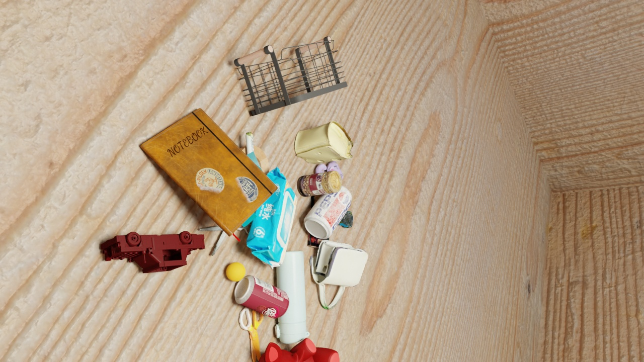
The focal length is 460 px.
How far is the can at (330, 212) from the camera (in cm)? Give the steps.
Opposite edges: (344, 186), (311, 235)
Physical span across the line of sight ≈ 15.0 cm
Span in pixels = √((344 - 311)² + (235 - 186)²) = 59 px
Distance from the camera = focal length · physical span / span in pixels = 460 · 15.0 / 59 = 116.9 cm
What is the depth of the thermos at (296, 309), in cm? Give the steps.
Opposite edges: (286, 252), (293, 343)
Physical span across the line of sight ≈ 21.3 cm
Span in pixels = √((293 - 286)² + (343 - 252)²) = 91 px
Distance from the camera = focal length · physical span / span in pixels = 460 · 21.3 / 91 = 107.7 cm
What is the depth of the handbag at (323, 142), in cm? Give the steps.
Opposite edges: (294, 142), (352, 142)
Physical span across the line of sight ≈ 15.1 cm
Span in pixels = 352 - 294 = 58 px
Distance from the camera = focal length · physical span / span in pixels = 460 · 15.1 / 58 = 119.8 cm
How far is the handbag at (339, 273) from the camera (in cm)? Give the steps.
Opposite edges: (328, 240), (328, 309)
Physical span across the line of sight ≈ 18.3 cm
Span in pixels = 309 - 240 = 69 px
Distance from the camera = focal length · physical span / span in pixels = 460 · 18.3 / 69 = 122.0 cm
